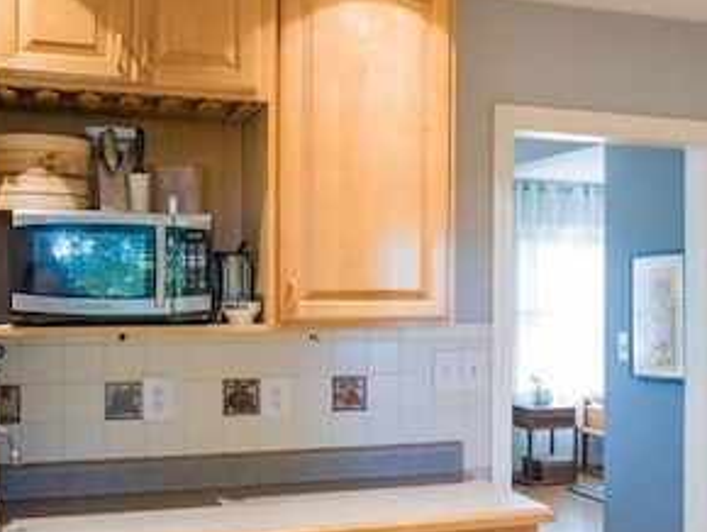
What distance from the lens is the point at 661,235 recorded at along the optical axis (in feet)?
15.6

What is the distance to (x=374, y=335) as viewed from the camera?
3471mm

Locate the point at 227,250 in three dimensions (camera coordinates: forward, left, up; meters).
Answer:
(3.34, 0.35, 0.04)

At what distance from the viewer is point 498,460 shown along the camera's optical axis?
348cm

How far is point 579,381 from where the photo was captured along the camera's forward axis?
9.30 meters

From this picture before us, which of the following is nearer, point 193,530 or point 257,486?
point 193,530

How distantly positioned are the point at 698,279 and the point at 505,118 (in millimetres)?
894

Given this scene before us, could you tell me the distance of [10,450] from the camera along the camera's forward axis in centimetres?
304

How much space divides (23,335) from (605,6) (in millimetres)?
2018

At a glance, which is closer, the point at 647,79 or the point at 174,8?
the point at 174,8

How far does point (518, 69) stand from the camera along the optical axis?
11.7 ft

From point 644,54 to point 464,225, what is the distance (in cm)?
87

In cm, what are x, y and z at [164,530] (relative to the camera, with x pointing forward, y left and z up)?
(278, 45, -64)

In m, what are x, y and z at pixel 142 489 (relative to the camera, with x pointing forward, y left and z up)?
(3.25, 0.58, -0.62)

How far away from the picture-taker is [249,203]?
10.7ft

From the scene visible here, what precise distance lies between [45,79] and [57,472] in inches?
41.2

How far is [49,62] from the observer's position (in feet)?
9.45

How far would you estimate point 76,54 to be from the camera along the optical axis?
2.89 meters

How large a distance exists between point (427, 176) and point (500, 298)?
0.57m

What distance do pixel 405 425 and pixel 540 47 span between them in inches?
49.5
